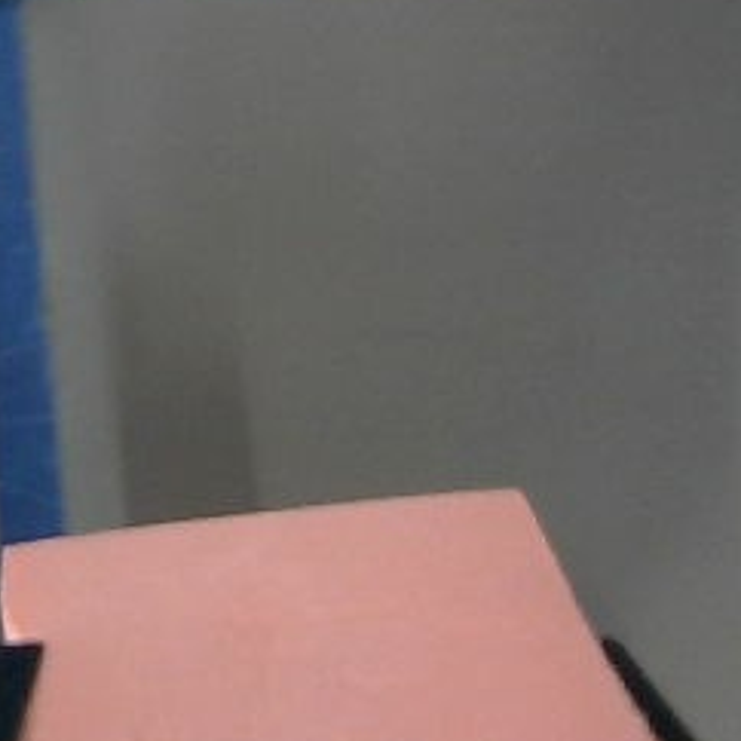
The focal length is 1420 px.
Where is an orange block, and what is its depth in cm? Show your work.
Position in the image: (329, 718)
Endpoints: (29, 711), (635, 711)
Size in pixels = 635 − 29 = 606 px
Physical size ≈ 5.8 cm
Distance from the camera = focal length × physical size / size in pixels = 1420 × 5.8 / 606 = 13.6 cm
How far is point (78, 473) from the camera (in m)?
0.21
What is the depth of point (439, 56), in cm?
19.8
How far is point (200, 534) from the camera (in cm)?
17.2
